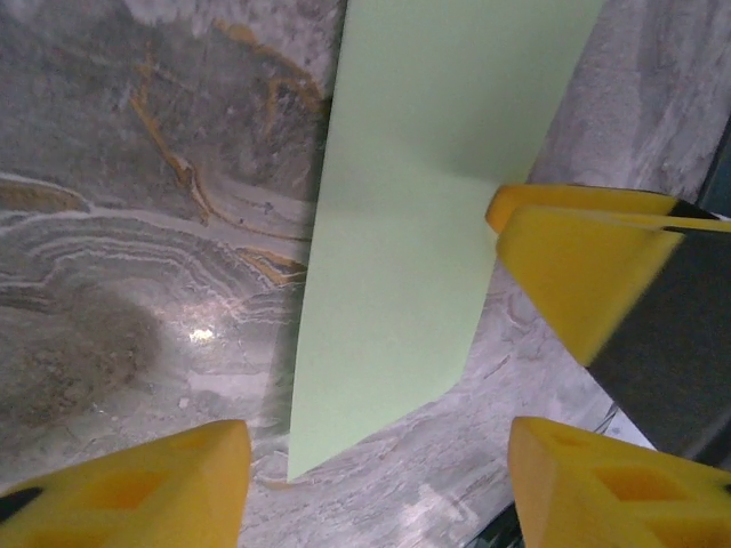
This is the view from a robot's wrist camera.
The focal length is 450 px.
| left/right shift for the pale green sheet at pixel <450, 86> | Right by 2.0 cm |
| fingertip plane to the pale green sheet at pixel <450, 86> | 6.3 cm |
